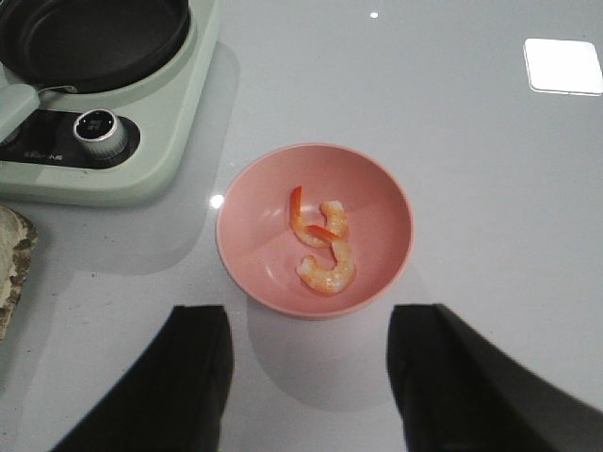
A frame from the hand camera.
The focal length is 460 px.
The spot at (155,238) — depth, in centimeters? 38.1 cm
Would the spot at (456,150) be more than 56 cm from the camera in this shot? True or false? false
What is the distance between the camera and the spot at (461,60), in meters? 0.480 m
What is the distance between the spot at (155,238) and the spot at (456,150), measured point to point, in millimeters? 274 mm
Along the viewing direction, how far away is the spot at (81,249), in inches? 14.9 in
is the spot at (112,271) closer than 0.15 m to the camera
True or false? false
